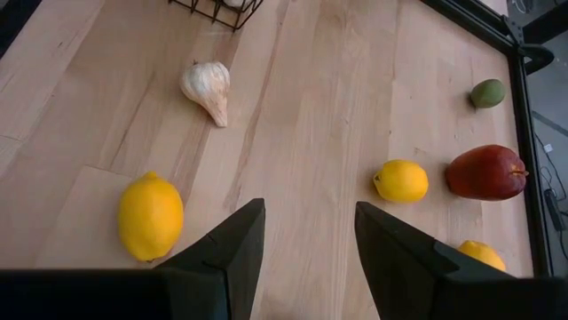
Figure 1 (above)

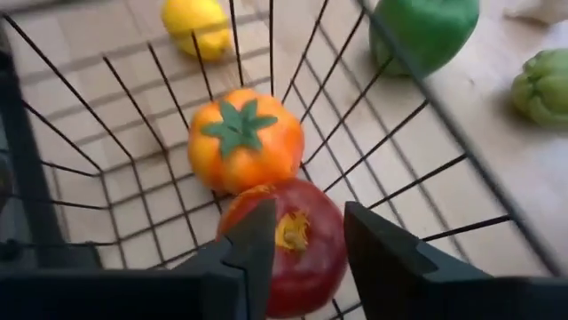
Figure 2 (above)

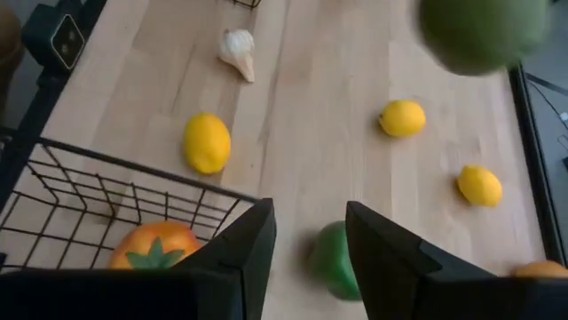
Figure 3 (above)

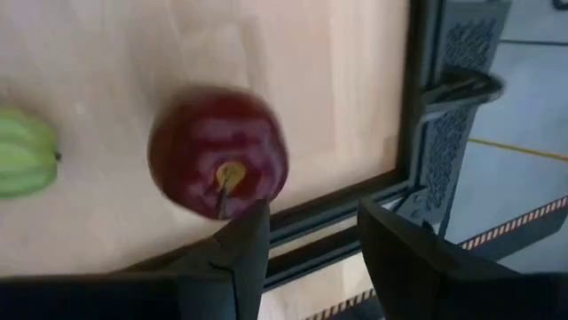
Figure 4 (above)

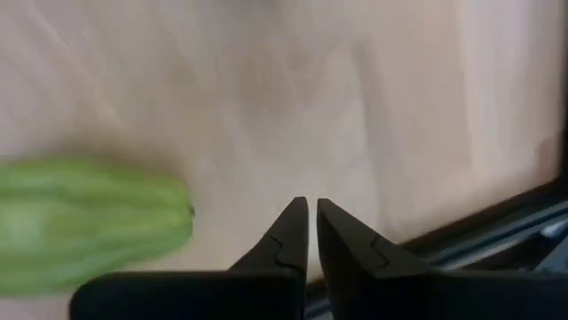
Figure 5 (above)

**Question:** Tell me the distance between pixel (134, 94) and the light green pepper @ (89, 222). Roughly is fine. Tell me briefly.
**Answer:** roughly 7cm

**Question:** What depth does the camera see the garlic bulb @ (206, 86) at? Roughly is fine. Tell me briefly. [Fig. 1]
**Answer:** Estimated at 27cm.

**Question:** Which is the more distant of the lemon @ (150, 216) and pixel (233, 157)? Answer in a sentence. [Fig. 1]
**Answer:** Pixel (233, 157) is more distant.

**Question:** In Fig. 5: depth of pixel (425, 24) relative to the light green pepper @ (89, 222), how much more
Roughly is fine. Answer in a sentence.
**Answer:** The gap is 3cm.

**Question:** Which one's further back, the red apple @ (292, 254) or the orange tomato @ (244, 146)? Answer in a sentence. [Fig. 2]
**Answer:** That's the orange tomato.

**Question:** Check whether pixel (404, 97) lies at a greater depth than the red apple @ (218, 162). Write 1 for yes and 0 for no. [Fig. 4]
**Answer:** 1

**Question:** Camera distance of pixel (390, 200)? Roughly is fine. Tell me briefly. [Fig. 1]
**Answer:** 35cm or so.

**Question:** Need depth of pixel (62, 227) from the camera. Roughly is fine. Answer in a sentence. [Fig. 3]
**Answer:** Pixel (62, 227) sits about 27cm away.

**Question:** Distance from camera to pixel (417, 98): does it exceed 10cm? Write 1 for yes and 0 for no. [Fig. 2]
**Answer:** 1

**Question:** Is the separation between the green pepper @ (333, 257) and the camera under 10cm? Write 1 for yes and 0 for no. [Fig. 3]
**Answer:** 0

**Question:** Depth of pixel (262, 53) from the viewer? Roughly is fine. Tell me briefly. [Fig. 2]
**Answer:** Around 28cm.

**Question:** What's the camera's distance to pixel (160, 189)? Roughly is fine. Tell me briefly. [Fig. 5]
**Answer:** 15cm.

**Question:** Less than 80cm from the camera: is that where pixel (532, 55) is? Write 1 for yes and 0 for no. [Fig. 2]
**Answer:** 1

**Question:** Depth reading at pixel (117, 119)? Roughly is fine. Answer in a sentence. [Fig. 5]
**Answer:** It's about 16cm away.

